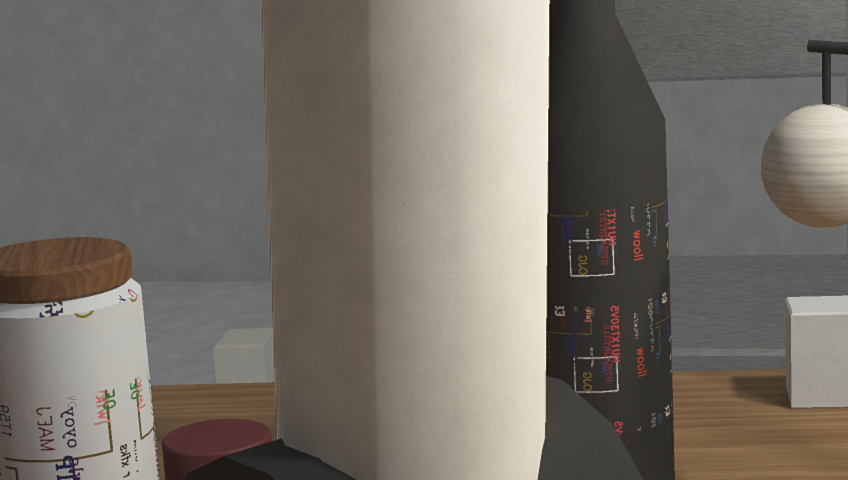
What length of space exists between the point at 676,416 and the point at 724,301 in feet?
3.005

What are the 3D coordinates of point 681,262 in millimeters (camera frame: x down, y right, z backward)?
(27, 313, -2036)

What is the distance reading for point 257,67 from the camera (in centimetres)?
394.9

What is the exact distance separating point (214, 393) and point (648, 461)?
1.089ft

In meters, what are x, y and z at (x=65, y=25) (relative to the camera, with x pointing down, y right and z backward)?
(-0.515, -0.861, -4.030)

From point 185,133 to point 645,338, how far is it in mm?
3309

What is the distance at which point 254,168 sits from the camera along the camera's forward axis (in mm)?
4006

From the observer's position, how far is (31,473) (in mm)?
745

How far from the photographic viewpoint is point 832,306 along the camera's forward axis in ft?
3.106

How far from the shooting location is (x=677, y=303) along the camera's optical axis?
184.8 centimetres

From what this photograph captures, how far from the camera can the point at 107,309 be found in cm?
74.1

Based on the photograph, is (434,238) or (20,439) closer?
(434,238)

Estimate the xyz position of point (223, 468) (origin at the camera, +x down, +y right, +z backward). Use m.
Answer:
(0.065, -0.057, -0.475)

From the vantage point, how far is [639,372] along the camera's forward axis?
0.801 meters

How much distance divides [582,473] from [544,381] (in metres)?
0.030

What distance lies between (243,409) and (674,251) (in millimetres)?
2906

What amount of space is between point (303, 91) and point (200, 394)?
2.052ft

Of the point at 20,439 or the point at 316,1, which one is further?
the point at 20,439

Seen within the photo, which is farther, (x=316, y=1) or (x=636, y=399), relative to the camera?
(x=636, y=399)

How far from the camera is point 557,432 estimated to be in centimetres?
50.1

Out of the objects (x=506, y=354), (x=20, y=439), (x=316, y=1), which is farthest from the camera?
(x=20, y=439)

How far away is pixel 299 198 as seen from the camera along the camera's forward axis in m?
0.451

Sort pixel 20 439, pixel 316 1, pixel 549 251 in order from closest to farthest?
pixel 316 1, pixel 20 439, pixel 549 251
